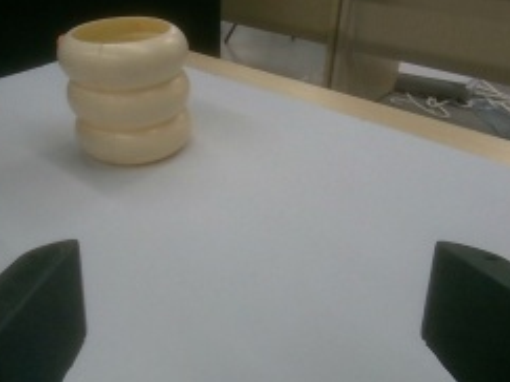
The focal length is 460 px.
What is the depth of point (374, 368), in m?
0.225
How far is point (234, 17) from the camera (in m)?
2.071
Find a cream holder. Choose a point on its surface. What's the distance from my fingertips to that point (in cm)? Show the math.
Where the fingertips would meet: at (246, 268), depth ≈ 11.2 cm
Cream holder: at (120, 53), depth ≈ 32.3 cm
Forward = object depth - fingertip depth = 32.3 - 11.2 = 21.1 cm
Right of the fingertips ≈ -7.3 cm
Down from the fingertips ≈ -13.7 cm
Distance = √(forward² + right² + down²) = √(21.1² + (-7.3)² + (-13.7)²) = 26.2 cm
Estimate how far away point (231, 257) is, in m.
0.291
